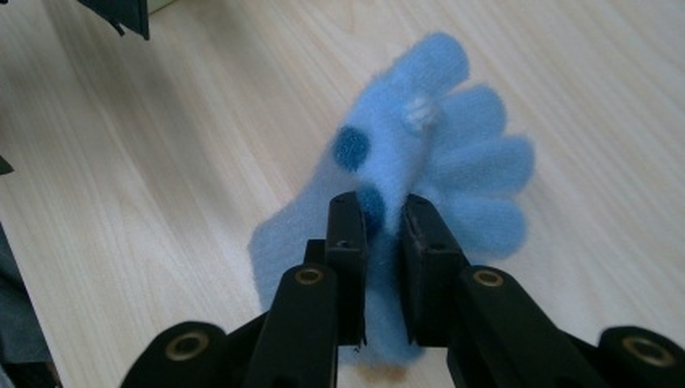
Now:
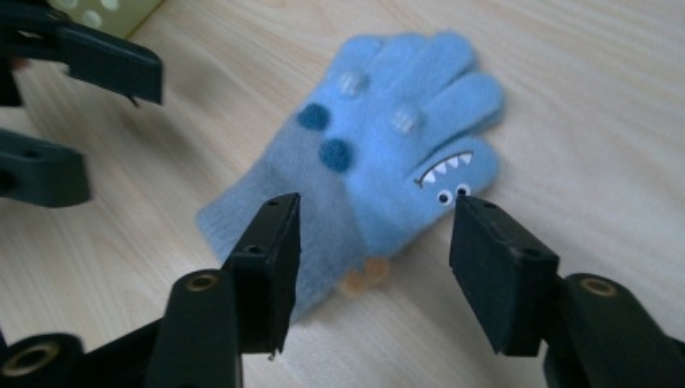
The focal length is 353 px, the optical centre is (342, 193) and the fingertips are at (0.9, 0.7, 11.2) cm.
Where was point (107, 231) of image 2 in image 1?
[129, 187]
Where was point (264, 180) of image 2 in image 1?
[296, 214]
